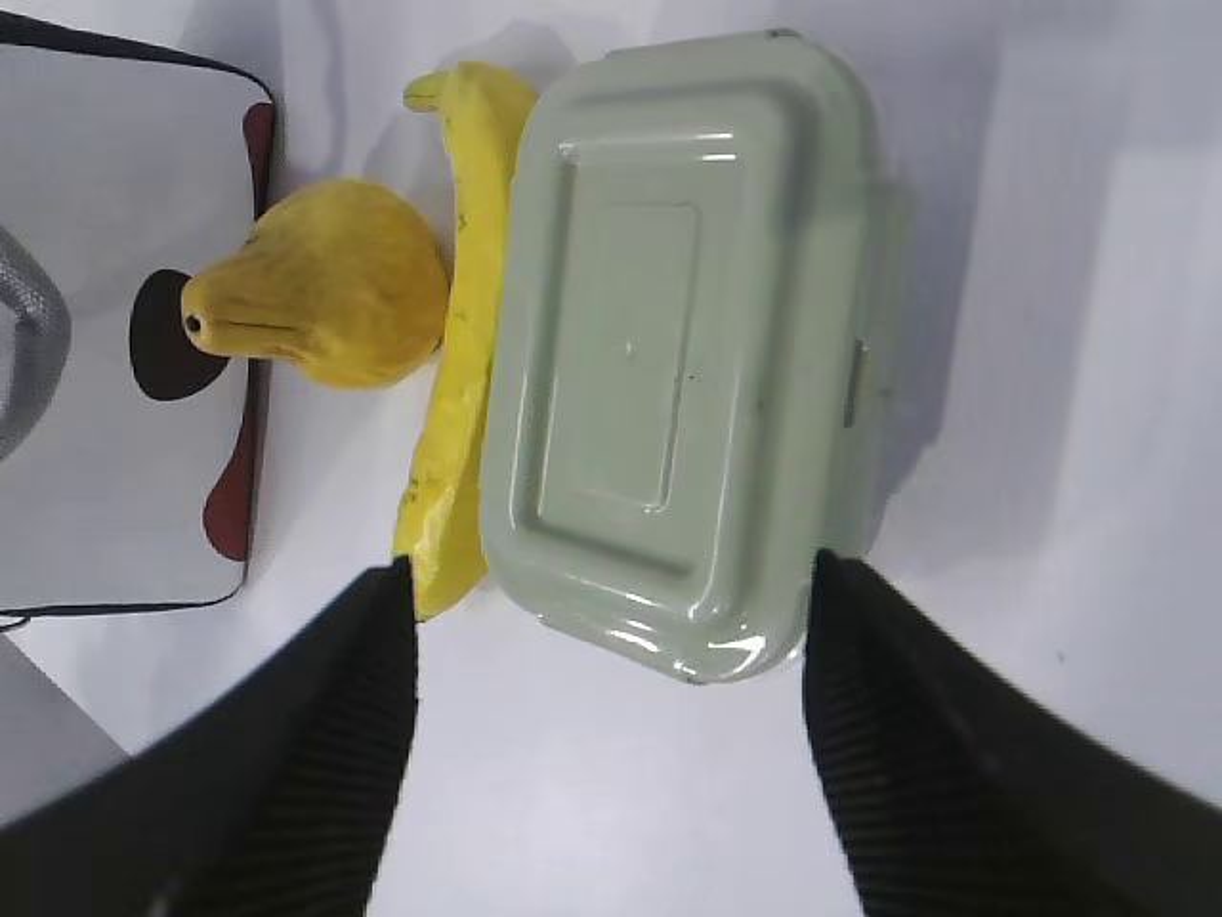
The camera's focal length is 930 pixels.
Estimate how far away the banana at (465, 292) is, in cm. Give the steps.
True span: about 18.4 cm
Endpoints: (457, 603), (471, 61)
Apparent span = sqrt((471 - 457)^2 + (603 - 61)^2) = 542 px
Distance from the camera = focal length * true span / apparent span = 930 * 18.4 / 542 = 31.6 cm
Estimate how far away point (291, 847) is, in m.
0.078
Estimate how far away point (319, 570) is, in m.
0.411
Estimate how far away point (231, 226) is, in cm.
40.9
